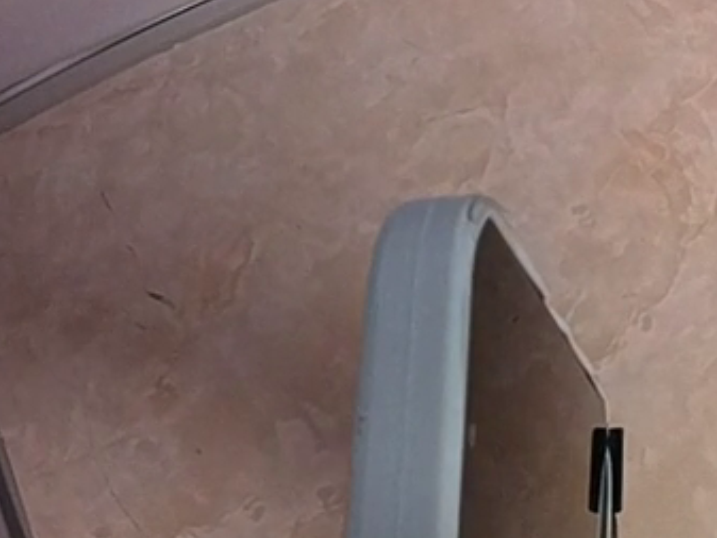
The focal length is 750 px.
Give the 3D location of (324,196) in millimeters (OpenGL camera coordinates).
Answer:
(-14, 30, -310)

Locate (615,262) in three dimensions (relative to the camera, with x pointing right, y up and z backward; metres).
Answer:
(0.102, 0.002, -0.288)

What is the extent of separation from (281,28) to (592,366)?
0.207 meters

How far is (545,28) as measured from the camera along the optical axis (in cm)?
32.9

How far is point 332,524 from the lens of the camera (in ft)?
0.869

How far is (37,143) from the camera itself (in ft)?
1.099

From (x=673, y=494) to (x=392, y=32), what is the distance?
23.3cm

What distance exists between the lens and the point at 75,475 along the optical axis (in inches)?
11.02

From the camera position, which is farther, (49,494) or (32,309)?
(32,309)

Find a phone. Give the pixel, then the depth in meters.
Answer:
[415, 443], 0.073 meters

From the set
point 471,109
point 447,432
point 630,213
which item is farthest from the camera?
point 471,109

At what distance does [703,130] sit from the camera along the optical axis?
0.996 ft

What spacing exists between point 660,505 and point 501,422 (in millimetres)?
202

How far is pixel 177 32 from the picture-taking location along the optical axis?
1.162ft

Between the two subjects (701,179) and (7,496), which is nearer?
(701,179)

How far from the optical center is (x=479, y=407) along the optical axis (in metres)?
0.080

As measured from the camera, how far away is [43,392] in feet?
0.961

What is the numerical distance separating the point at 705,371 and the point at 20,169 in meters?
0.313
